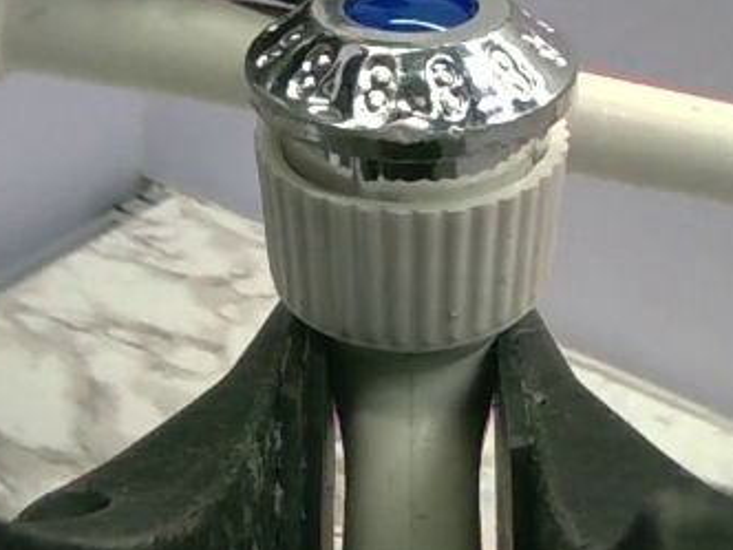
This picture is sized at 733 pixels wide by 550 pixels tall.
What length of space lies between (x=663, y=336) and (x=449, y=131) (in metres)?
0.718

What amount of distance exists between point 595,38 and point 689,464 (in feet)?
1.069

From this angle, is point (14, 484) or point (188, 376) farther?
point (188, 376)

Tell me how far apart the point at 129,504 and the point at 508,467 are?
0.114 ft

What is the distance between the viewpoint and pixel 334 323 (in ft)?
0.366

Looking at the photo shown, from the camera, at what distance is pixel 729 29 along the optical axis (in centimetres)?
63.3

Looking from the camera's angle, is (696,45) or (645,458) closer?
(645,458)

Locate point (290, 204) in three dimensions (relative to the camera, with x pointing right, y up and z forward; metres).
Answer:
(-0.008, 0.008, 0.104)

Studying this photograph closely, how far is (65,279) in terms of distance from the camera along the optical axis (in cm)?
77.4

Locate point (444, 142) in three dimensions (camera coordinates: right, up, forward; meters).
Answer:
(0.008, 0.013, 0.093)

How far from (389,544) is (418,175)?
5.1cm

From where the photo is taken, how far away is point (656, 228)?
0.728 metres

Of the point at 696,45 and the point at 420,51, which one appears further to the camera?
the point at 696,45

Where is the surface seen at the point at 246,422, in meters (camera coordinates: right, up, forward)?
(-0.012, -0.014, 0.097)

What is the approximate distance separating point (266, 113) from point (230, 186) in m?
0.820

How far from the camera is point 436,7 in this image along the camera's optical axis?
0.104 m

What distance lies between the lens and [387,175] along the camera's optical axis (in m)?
0.097

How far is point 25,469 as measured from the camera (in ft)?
1.991

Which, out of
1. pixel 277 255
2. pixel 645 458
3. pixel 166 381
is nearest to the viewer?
pixel 645 458

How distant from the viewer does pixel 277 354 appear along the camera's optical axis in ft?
0.393

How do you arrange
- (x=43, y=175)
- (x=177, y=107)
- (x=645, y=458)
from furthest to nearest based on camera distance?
(x=177, y=107) → (x=43, y=175) → (x=645, y=458)

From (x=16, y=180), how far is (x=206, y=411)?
746mm

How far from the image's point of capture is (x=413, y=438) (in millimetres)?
119
